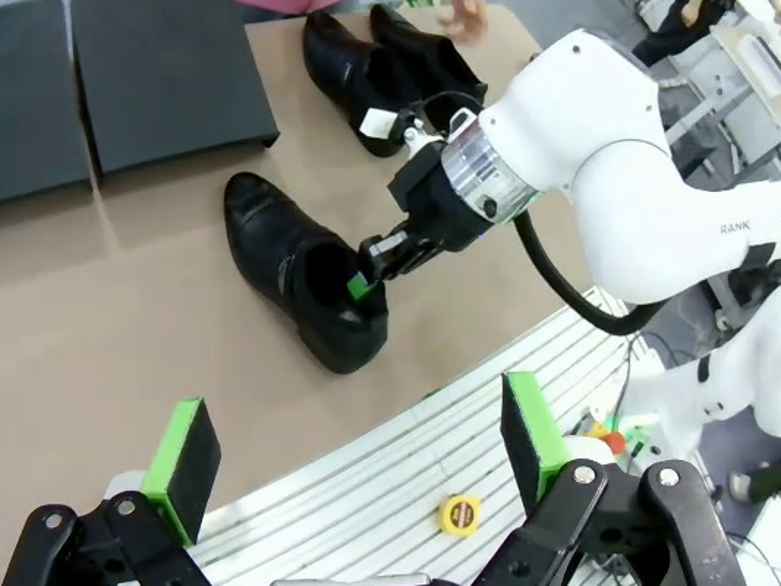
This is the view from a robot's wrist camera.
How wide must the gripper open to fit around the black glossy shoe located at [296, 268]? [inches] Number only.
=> 3.9
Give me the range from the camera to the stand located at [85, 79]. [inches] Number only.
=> 21.0
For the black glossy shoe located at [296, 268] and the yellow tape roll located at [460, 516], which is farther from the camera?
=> yellow tape roll
